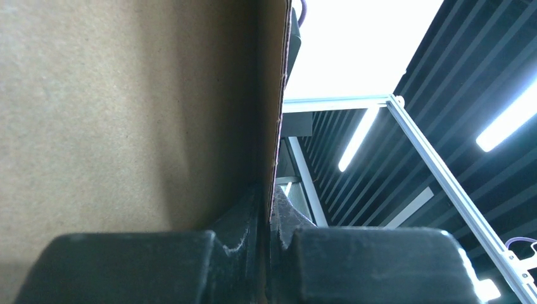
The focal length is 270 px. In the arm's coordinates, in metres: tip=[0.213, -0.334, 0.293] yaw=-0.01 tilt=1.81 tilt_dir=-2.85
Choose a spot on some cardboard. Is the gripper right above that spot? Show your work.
Cardboard: at (142, 82)
Where the gripper would land: (211, 195)
Gap right in the picture ~ -0.016 m
Gap up in the picture ~ -0.056 m (as if seen from straight overhead; perspective puts the point's pixel above the landing spot)
Picture right, in the arm's axes = (cos(yaw), sin(yaw)) = (cos(-0.01), sin(-0.01)) = (1.000, -0.010)
Picture up, in the arm's axes = (-sin(yaw), cos(yaw)) = (0.010, 1.000)
Move = gap right * picture right + gap up * picture up = -0.016 * (1.000, -0.010) + (-0.056) * (0.010, 1.000) = (-0.017, -0.056) m
New position = tip + move = (0.213, -0.334) + (-0.017, -0.056) = (0.196, -0.390) m
Length of the move = sqrt((-0.017)**2 + (-0.056)**2) = 0.059 m
Lined up (within 0.02 m)? 0.059 >= 0.02, so no
